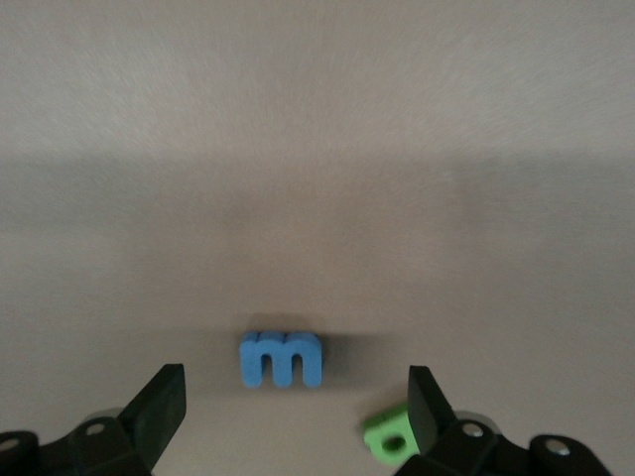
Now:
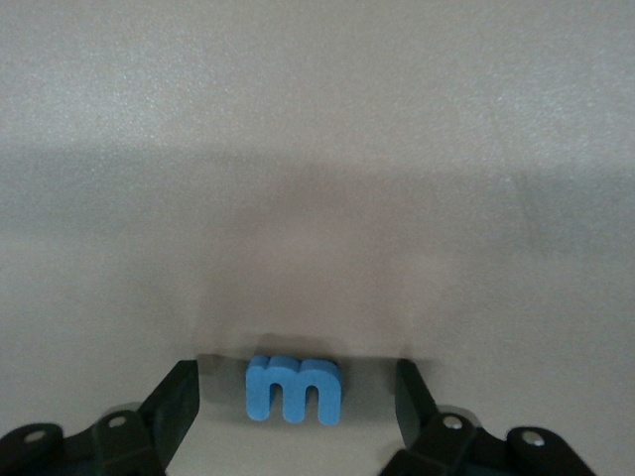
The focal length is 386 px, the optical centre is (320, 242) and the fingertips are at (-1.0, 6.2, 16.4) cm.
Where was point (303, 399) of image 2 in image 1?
[289, 366]
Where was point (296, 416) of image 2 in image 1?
[284, 381]
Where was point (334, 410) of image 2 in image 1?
[317, 373]
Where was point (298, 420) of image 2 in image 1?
[286, 385]
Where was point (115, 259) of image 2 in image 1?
[121, 257]
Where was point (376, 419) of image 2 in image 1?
[353, 379]
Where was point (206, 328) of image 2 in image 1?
[203, 312]
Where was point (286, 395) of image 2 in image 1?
[275, 363]
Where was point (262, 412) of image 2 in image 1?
[255, 379]
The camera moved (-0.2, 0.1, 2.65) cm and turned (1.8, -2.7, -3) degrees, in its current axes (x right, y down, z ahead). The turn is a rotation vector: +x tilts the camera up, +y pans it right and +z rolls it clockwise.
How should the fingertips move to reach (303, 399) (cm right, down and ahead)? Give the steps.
Same point in image 1: (289, 366)
Lens distortion: small
Without the rotation = (289, 366) rotated by (-1.8, 2.7, 3) degrees = (300, 378)
Parallax in y = 378 − 399 = -21 px
Pixels from centre = 378 − 242 = 136 px
Depth = (focal length × move down − pixels from centre × move ahead) ÷ parallax = (386 × 0.1 − 136 × 2.65) ÷ (-21) = (38.6 − 360.4) ÷ (-21) = -321.8 ÷ (-21) = 15.3 cm
Right of the camera = (x − centre x) × depth ÷ focal length = (303 − 320) × 15.3 ÷ 386 = -0.7 cm
Down from the camera = (y − centre y) × depth ÷ focal length = (399 − 242) × 15.3 ÷ 386 = 6.2 cm
Offset = (right, down, depth) − fingertips = (-0.7, 6.2, 15.3) − (-1.0, 6.2, 16.4) = (0.3, 0.0, -1.1) cm
Is that point where the fingertips would close? yes
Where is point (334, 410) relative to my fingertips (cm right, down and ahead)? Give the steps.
Same point in image 1: (317, 373)
Lens distortion: small
Without the rotation = (317, 373) rotated by (-1.8, 2.7, 3) degrees = (328, 387)
Parallax in y = 387 − 410 = -23 px
Pixels from centre = 387 − 242 = 145 px
Depth = (focal length × move down − pixels from centre × move ahead) ÷ parallax = (386 × 0.1 − 145 × 2.65) ÷ (-23) = (38.6 − 384.25) ÷ (-23) = -345.65 ÷ (-23) = 15.0 cm
Right of the camera = (x − centre x) × depth ÷ focal length = (334 − 320) × 15.0 ÷ 386 = 0.5 cm
Down from the camera = (y − centre y) × depth ÷ focal length = (410 − 242) × 15.0 ÷ 386 = 6.5 cm
Offset = (right, down, depth) − fingertips = (0.5, 6.5, 15.0) − (-1.0, 6.2, 16.4) = (1.5, 0.3, -1.4) cm
Is that point where the fingertips would close? yes
